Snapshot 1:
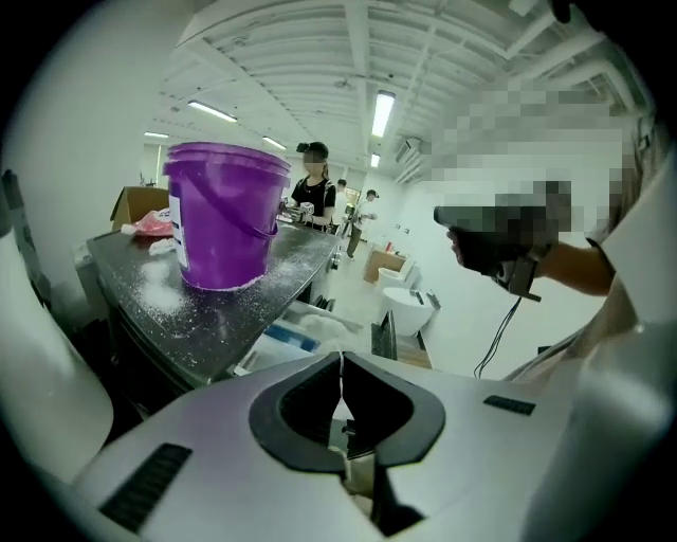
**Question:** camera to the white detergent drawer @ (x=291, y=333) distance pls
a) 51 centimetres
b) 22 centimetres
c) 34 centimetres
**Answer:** b) 22 centimetres

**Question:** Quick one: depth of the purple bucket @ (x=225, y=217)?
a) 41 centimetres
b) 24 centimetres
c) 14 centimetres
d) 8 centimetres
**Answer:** c) 14 centimetres

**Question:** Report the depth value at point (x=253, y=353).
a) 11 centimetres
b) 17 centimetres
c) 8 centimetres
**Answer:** b) 17 centimetres

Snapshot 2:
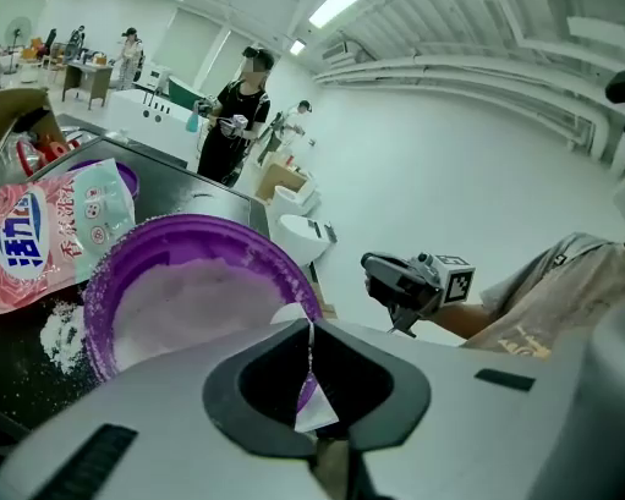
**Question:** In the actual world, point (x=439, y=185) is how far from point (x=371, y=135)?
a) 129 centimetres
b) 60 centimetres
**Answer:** a) 129 centimetres

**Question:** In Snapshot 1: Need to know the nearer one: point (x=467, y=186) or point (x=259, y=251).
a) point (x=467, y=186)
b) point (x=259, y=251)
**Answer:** b) point (x=259, y=251)

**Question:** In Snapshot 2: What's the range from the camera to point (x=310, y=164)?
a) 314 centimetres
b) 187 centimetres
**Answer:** a) 314 centimetres

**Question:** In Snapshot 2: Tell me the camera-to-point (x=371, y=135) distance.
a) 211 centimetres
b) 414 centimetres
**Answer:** a) 211 centimetres

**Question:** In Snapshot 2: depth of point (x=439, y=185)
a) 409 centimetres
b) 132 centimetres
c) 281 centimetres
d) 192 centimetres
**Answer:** b) 132 centimetres

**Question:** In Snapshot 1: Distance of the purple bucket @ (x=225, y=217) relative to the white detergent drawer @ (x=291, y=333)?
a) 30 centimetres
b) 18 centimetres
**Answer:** b) 18 centimetres

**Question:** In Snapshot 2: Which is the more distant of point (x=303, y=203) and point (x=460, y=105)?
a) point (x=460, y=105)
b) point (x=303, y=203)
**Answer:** b) point (x=303, y=203)

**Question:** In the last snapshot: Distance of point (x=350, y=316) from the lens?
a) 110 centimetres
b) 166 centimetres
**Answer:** b) 166 centimetres

